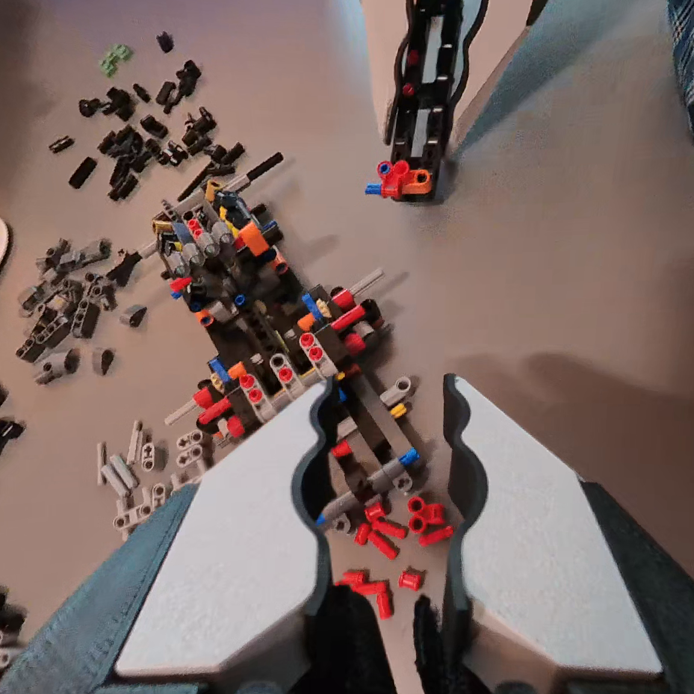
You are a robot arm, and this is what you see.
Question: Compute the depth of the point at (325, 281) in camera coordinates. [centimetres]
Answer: It's about 27.2 centimetres away.

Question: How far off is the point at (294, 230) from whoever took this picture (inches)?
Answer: 11.6 inches, roughly.

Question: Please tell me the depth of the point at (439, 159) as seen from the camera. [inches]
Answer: Somewhere near 10.0 inches.

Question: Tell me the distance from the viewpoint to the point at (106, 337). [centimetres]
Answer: The depth is 31.1 centimetres.

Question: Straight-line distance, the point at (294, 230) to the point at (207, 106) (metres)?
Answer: It's about 0.127 metres.

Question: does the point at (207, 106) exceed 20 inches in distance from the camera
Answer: no

